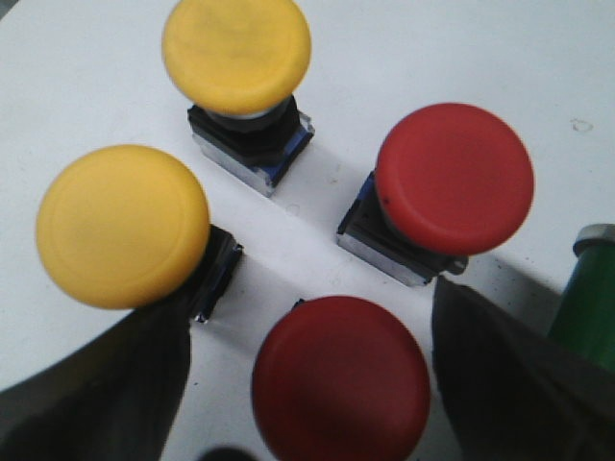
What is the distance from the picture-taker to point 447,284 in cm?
11.7

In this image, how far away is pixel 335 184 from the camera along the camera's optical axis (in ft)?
0.624

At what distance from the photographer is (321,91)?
20.1 cm

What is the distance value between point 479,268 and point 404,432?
10.0 centimetres

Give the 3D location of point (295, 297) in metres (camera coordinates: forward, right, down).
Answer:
(0.178, -0.005, 0.033)

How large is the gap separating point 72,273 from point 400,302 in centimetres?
11.7

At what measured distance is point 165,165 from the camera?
0.112 metres

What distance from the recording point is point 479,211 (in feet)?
0.364

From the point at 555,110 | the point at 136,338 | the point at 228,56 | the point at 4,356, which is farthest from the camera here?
the point at 555,110

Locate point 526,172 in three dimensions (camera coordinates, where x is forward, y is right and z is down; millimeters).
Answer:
(115, 53, -9)

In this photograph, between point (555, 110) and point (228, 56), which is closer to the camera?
point (228, 56)

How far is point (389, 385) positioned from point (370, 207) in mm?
60

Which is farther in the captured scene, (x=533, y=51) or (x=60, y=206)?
(x=533, y=51)

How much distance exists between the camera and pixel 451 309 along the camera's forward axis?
11.2 centimetres

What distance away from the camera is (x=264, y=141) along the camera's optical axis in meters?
0.153

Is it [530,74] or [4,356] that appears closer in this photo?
[4,356]

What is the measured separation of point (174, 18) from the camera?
0.121 m

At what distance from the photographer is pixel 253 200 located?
18.7 cm

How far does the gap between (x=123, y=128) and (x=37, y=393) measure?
0.142 metres

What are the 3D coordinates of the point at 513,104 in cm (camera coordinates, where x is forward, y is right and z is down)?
(20.4, 8.8, -4.5)

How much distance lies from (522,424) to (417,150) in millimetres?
62

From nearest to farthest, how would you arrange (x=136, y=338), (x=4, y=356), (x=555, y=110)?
1. (x=136, y=338)
2. (x=4, y=356)
3. (x=555, y=110)

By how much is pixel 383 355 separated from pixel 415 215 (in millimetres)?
33
